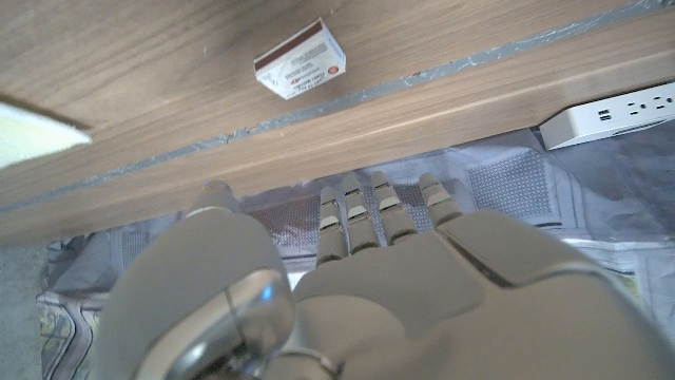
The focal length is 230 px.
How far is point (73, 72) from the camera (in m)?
0.146
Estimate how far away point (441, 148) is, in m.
0.467
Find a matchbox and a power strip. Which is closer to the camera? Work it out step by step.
Matchbox: at (301, 60), depth ≈ 15.4 cm
Power strip: at (611, 106), depth ≈ 34.4 cm
Compare the depths: 15.4 < 34.4
Closer to the camera: matchbox
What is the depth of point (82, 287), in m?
0.606
